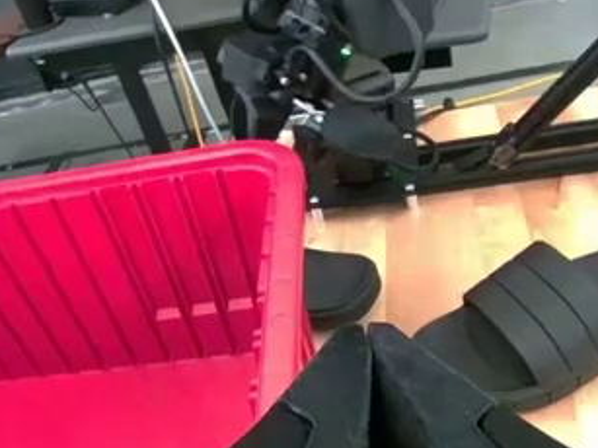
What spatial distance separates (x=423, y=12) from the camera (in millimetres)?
433

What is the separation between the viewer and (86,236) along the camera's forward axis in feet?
1.643

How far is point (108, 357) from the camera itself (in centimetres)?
58.1

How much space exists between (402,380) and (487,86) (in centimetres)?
282.7

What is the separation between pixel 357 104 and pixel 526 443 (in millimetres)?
422

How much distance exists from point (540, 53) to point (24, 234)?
9.214 ft

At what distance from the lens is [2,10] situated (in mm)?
2280

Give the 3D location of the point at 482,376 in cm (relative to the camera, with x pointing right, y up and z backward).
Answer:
(14.0, -11.7, -47.6)

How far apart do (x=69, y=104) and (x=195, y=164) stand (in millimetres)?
3373

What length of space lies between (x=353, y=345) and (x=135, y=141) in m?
3.020

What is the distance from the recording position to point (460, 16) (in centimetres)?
93.9

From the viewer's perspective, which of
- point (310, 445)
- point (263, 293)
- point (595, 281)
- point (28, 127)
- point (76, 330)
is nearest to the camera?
point (310, 445)

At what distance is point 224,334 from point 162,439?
0.103m

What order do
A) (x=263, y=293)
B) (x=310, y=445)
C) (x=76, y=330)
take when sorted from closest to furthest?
(x=310, y=445) → (x=263, y=293) → (x=76, y=330)

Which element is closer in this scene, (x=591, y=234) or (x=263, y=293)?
(x=263, y=293)

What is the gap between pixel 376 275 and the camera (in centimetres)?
58.5

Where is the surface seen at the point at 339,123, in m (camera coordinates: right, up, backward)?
(0.032, 0.078, -0.499)

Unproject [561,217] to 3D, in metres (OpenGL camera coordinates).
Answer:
(0.266, 0.006, -0.638)

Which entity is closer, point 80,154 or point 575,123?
point 575,123

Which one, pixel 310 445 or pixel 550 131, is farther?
pixel 550 131

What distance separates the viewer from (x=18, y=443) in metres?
0.541

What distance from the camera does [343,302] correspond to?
0.563m

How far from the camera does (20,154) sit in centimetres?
318.8
